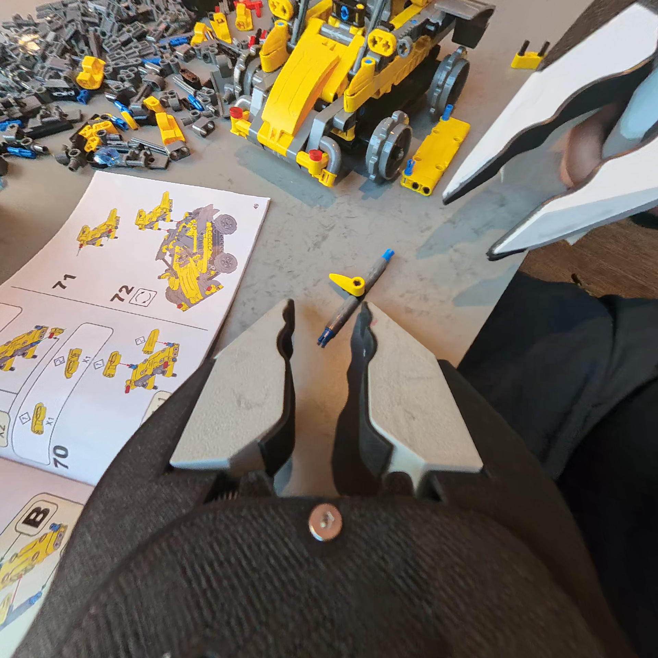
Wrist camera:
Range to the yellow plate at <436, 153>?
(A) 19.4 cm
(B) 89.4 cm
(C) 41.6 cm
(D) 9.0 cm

A

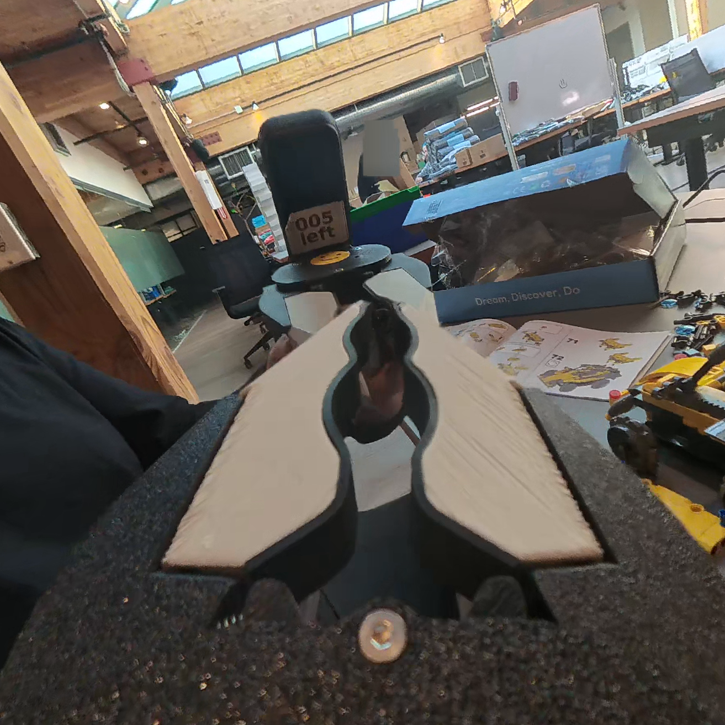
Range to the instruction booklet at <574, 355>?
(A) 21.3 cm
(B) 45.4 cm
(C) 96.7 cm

B

